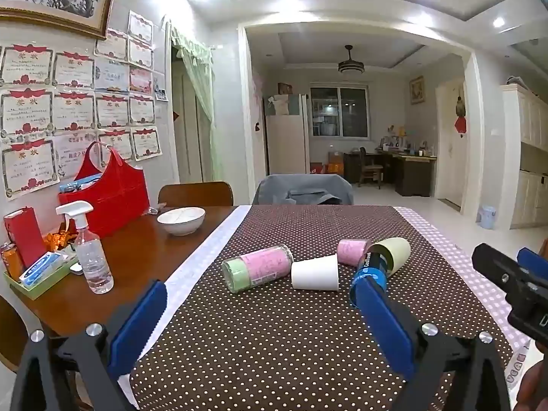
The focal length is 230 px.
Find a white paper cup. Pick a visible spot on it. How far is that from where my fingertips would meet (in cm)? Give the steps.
Where the fingertips would meet: pixel (258, 273), depth ≈ 13.1 cm
White paper cup: pixel (318, 274), depth ≈ 40.3 cm
Forward = object depth − fingertip depth = 40.3 − 13.1 = 27.2 cm
Right of the fingertips ≈ 10.8 cm
Down from the fingertips ≈ 7.7 cm
Straight-line distance = √(forward² + right² + down²) = √(27.2² + 10.8² + 7.7²) = 30.3 cm
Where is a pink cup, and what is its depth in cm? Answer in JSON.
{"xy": [352, 250], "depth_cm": 48.1}
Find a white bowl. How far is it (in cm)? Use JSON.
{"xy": [187, 224], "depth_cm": 72.0}
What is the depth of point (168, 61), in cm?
140.0
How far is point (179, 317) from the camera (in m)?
0.371
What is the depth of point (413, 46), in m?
2.417
